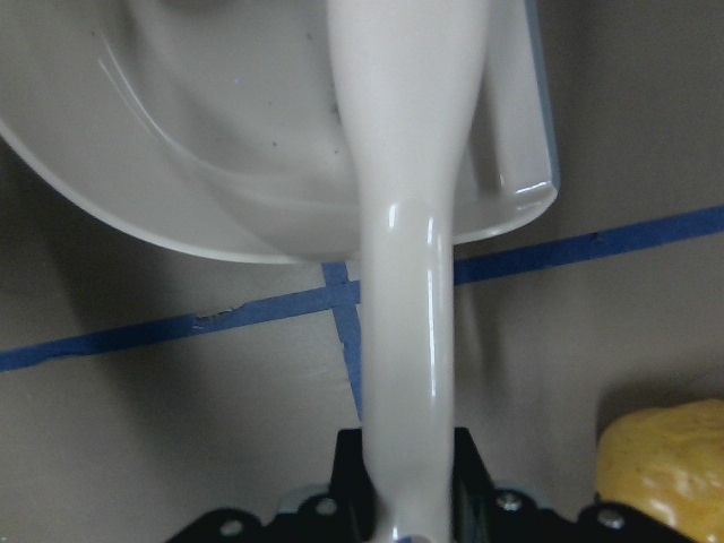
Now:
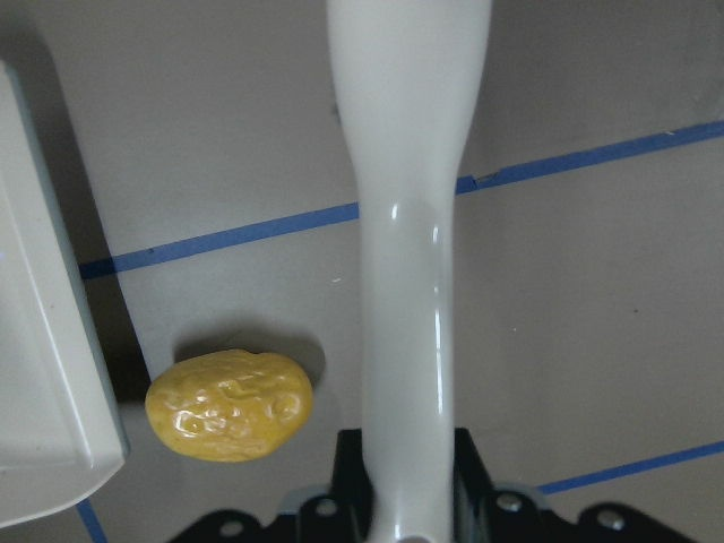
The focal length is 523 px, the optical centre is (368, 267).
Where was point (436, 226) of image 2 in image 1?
moved
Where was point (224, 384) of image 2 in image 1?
out of view
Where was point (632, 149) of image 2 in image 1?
out of view
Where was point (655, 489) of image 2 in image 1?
out of view
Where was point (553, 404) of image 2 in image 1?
out of view
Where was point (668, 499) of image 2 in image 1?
out of view
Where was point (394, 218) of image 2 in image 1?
moved
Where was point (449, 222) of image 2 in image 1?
moved
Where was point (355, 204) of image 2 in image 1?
out of view
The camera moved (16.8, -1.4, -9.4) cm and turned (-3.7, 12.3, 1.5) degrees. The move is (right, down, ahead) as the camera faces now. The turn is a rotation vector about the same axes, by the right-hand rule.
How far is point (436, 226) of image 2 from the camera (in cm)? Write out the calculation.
In image 1: it moved, so can't triangulate
Depth by eye ~ 12.8 cm
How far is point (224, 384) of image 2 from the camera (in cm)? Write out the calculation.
In image 1: out of view, so can't triangulate
Depth by eye ~ 28.6 cm
